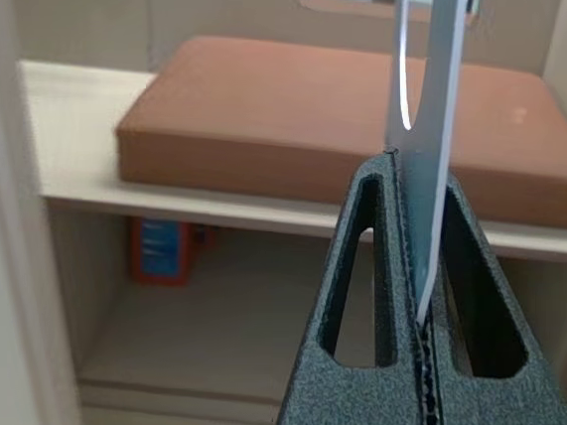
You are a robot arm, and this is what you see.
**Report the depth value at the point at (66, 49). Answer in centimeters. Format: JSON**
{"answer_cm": 132.8}

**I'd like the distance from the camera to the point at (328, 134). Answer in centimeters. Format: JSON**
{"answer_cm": 92.2}

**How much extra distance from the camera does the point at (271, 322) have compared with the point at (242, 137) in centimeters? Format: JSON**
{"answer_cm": 33.7}

